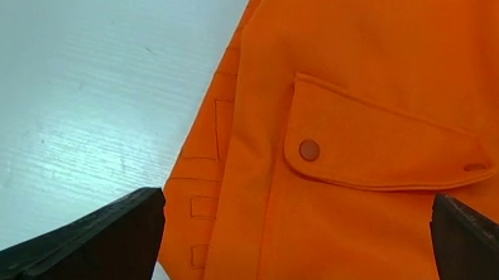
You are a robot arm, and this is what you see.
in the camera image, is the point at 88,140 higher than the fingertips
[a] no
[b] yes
b
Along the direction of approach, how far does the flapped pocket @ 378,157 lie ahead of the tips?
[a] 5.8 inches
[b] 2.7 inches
a
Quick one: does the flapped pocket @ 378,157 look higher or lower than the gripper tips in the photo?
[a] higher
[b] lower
a
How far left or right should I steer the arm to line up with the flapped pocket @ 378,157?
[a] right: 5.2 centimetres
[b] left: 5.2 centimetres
a
